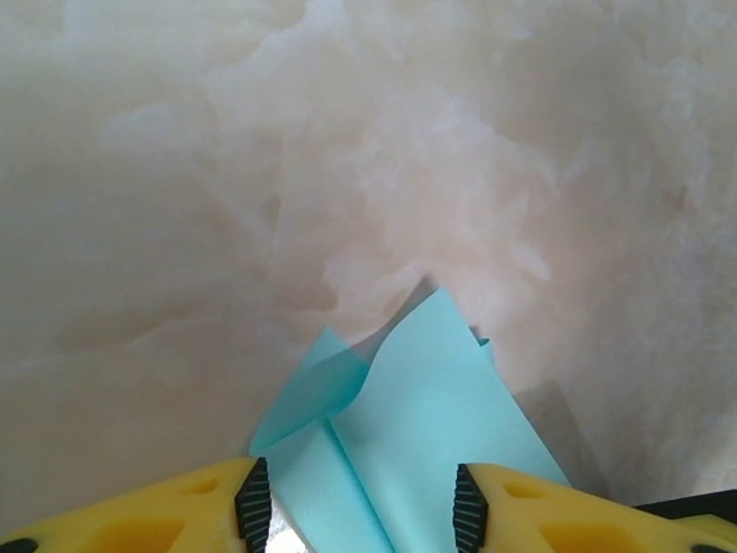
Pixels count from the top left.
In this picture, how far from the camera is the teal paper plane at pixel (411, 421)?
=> 12 centimeters
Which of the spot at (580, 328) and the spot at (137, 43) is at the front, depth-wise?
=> the spot at (137, 43)
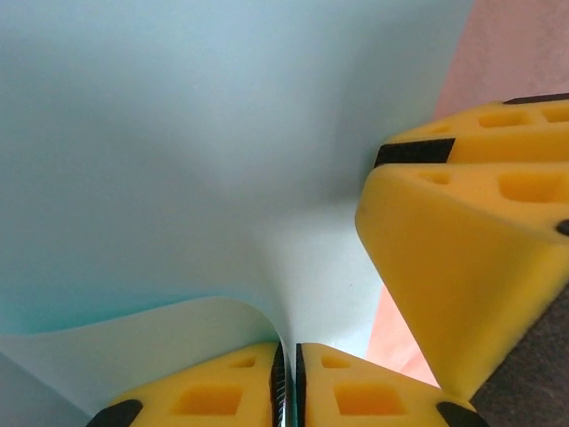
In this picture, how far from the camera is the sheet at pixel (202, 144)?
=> 7 centimeters
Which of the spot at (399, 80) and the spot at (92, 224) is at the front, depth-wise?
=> the spot at (92, 224)
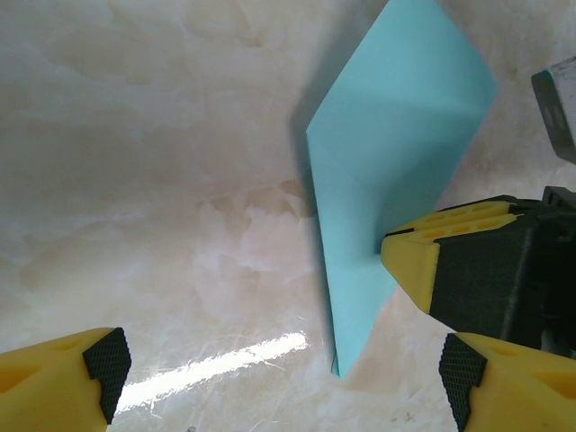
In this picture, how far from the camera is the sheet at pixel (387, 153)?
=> 20 centimeters
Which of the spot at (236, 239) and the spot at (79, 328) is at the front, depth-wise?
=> the spot at (79, 328)
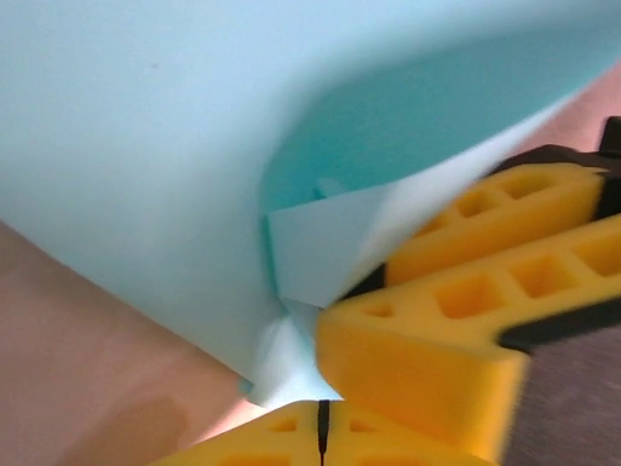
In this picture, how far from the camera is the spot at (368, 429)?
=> 8 centimeters
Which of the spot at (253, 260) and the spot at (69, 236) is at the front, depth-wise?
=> the spot at (69, 236)
